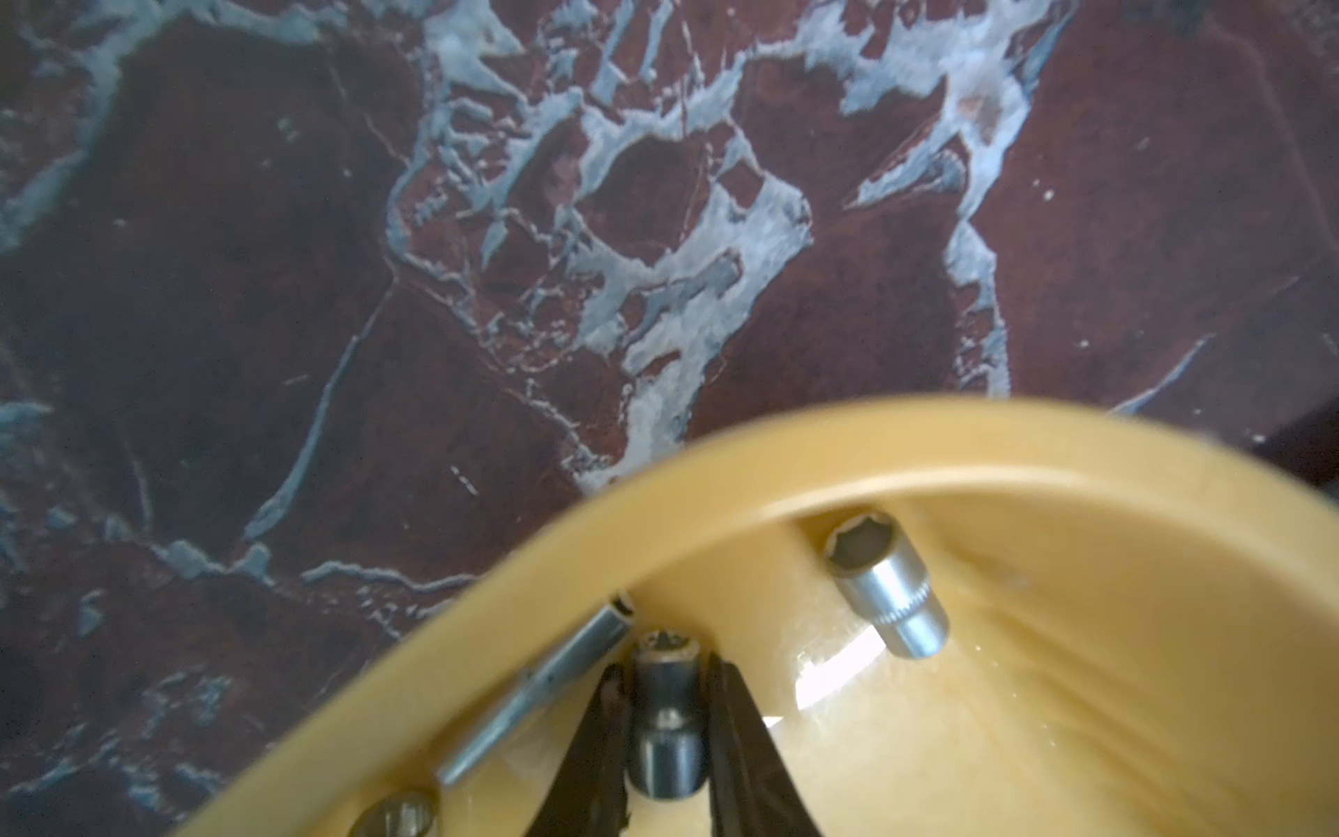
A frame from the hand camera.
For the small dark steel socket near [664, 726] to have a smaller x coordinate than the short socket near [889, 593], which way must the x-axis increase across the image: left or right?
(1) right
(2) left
1
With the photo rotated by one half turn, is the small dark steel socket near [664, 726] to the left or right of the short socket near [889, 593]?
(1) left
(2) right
2
